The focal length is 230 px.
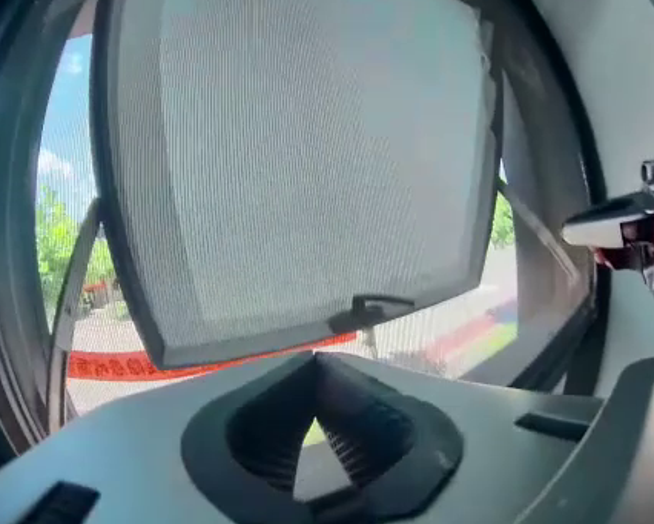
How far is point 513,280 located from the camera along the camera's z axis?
23.21 inches

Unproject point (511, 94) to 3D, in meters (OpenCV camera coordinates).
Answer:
(0.473, -0.402, 0.404)

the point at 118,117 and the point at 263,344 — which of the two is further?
the point at 263,344

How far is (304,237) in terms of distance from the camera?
40.3 cm

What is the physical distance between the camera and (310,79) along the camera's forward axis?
0.996 feet

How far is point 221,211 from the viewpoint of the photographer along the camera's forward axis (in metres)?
0.34

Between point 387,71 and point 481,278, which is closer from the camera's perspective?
point 387,71

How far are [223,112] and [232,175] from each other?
0.318ft

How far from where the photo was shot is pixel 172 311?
0.36 metres

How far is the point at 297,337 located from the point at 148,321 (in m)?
0.27

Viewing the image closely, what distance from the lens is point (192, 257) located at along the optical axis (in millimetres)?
344

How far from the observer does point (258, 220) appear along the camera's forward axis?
0.36 m

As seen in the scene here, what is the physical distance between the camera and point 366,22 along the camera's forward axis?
0.946 ft

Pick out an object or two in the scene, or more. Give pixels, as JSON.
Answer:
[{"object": "mesh", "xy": [284, 134]}]

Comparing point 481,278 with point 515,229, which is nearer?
point 515,229

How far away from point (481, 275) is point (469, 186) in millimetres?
258

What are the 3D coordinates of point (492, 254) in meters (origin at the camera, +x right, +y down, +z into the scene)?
(0.473, -0.012, 0.592)

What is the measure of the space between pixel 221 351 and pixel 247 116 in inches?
16.13
